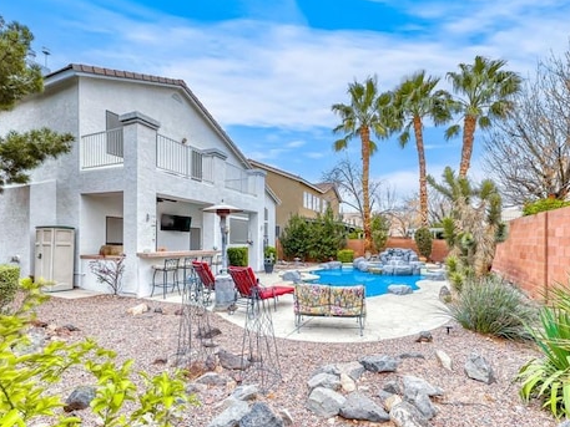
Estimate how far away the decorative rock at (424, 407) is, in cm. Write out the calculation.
Endpoints: (411, 394), (434, 417)
True size: about 29.6 cm
Apparent size = sqrt((434 - 411)^2 + (417 - 394)^2) = 33 px
Focal length: about 330 px
Distance from the camera = focal length * true size / apparent size = 330 * 29.6 / 33 = 296.0 cm
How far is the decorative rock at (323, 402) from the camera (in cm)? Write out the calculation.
Endpoints: (309, 393), (343, 406)
True size: about 34.7 cm
Apparent size = sqrt((343 - 309)^2 + (406 - 393)^2) = 36 px
Distance from the camera = focal length * true size / apparent size = 330 * 34.7 / 36 = 318.1 cm
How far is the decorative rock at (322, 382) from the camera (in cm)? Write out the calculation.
Endpoints: (307, 382), (340, 382)
True size: about 36.4 cm
Apparent size = 340 - 307 = 33 px
Distance from the camera = focal length * true size / apparent size = 330 * 36.4 / 33 = 364.0 cm
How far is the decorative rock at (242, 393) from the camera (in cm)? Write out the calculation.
Endpoints: (230, 394), (259, 394)
True size: about 28.4 cm
Apparent size = 259 - 230 = 29 px
Distance from the camera = focal length * true size / apparent size = 330 * 28.4 / 29 = 323.2 cm
